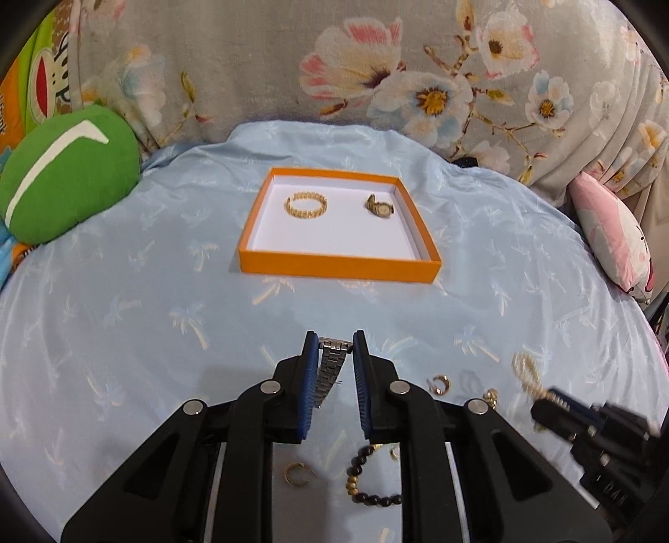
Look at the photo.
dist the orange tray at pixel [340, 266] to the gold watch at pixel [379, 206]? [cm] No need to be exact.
roughly 14 centimeters
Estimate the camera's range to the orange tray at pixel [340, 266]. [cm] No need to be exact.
roughly 25 centimeters
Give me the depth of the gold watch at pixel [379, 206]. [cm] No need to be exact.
roughly 35 centimeters
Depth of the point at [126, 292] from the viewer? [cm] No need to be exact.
roughly 21 centimeters
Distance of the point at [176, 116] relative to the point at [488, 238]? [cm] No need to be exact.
roughly 63 centimeters
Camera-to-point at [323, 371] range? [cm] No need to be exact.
roughly 13 centimeters
